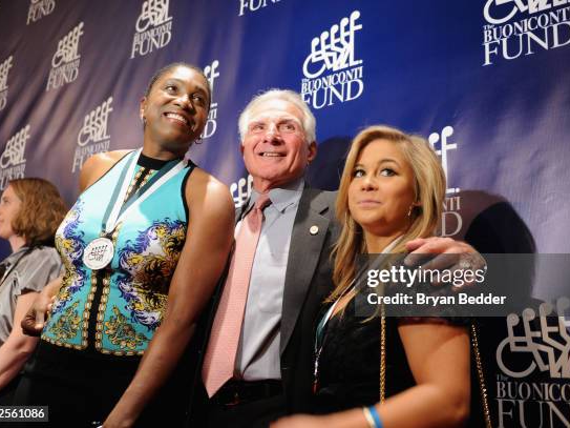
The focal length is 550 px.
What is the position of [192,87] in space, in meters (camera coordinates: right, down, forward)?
(-0.30, -0.41, 1.79)

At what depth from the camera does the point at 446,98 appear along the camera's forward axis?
5.93 ft

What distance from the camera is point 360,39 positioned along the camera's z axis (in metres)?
2.07

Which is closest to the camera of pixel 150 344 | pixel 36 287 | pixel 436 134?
pixel 150 344

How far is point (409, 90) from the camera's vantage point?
1.90 m

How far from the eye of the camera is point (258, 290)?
156 centimetres

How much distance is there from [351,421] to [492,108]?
1.09 metres

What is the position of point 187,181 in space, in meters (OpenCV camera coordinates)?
(-0.29, -0.10, 1.66)

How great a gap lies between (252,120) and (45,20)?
2.41 m

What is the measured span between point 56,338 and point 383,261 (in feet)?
3.05

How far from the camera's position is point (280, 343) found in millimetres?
1429

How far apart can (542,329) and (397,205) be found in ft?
1.82

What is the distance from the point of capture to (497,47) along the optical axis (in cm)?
172

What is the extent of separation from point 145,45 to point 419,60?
5.29 ft

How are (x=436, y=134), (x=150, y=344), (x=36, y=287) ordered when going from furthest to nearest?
(x=36, y=287), (x=436, y=134), (x=150, y=344)

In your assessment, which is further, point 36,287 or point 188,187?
point 36,287

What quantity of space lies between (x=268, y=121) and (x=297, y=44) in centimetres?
62

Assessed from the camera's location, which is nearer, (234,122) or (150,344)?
(150,344)

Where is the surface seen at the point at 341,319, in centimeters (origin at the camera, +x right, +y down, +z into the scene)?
(12, 23, 120)

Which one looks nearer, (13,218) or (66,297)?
(66,297)

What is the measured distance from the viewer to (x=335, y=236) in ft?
5.08

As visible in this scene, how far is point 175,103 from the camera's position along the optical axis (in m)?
1.76

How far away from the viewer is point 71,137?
3.14m
